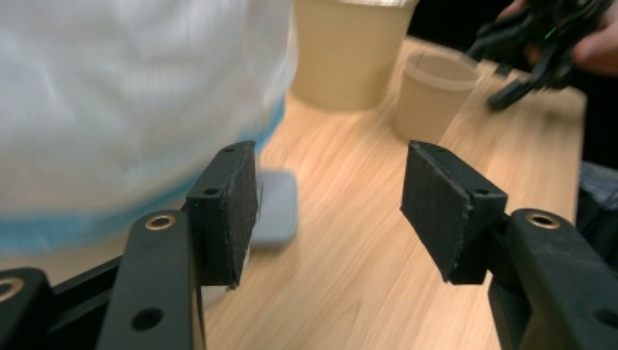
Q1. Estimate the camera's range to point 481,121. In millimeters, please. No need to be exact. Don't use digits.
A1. Four hundred three millimetres

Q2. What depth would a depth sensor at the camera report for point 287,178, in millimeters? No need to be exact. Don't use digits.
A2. Two hundred fifty-nine millimetres

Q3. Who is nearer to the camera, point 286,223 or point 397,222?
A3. Point 286,223

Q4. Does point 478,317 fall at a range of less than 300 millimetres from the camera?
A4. Yes

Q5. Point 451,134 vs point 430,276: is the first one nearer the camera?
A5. No

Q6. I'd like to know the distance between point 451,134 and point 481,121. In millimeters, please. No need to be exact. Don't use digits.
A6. Sixty-one millimetres

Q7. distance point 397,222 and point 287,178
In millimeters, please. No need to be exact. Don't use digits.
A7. One hundred three millimetres

